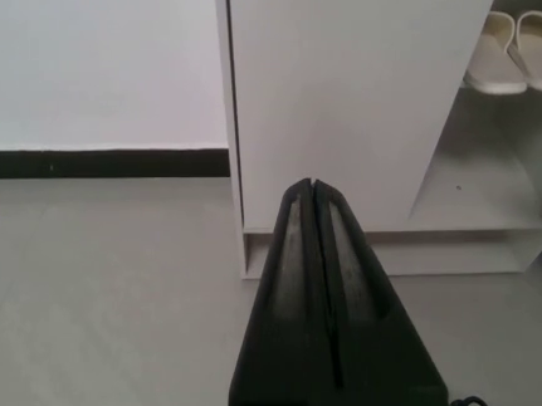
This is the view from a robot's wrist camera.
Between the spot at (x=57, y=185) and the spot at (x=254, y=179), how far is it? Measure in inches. 18.2 inches
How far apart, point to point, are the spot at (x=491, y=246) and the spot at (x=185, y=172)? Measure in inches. 21.6 inches
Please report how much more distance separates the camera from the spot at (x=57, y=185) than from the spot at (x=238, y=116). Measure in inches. 13.3 inches
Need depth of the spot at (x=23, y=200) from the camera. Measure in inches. 28.8 inches
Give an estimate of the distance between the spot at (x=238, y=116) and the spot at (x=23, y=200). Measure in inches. 20.8 inches
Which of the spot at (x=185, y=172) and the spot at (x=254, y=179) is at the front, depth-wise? the spot at (x=254, y=179)
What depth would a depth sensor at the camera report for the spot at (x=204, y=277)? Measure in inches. 25.2 inches
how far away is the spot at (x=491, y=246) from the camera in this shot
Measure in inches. 26.3 inches
